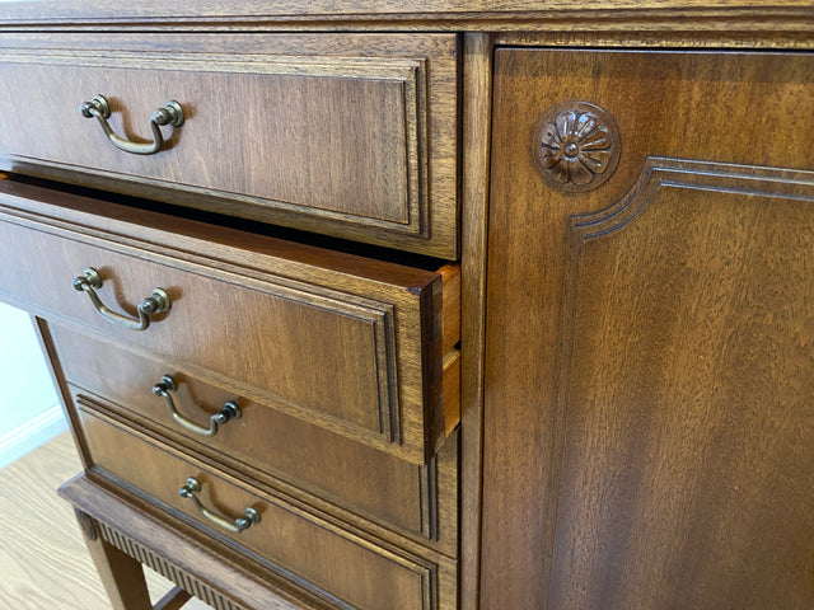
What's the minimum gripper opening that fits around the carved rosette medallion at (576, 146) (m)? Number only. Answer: 0.05
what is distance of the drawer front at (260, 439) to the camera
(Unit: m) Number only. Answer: 0.83
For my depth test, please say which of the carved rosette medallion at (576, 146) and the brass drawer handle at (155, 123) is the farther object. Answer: brass drawer handle
